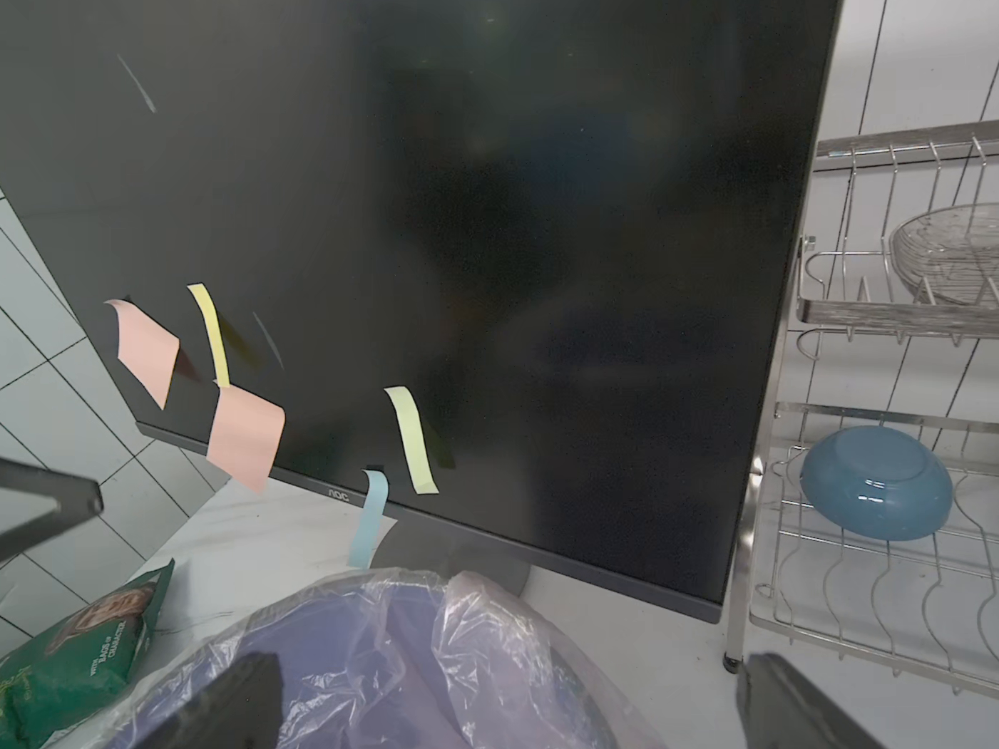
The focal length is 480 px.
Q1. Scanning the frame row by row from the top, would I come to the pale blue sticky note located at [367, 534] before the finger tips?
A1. yes

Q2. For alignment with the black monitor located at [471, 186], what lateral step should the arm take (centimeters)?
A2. left 2.1 centimeters

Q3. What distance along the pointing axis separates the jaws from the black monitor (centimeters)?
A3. 17.4 centimeters

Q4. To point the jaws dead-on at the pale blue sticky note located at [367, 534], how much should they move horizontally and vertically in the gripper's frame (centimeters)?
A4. left 11.3 centimeters and down 15.6 centimeters

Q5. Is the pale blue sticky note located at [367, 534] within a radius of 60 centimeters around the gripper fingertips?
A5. yes

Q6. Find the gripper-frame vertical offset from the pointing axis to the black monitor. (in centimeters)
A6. up 7.4 centimeters

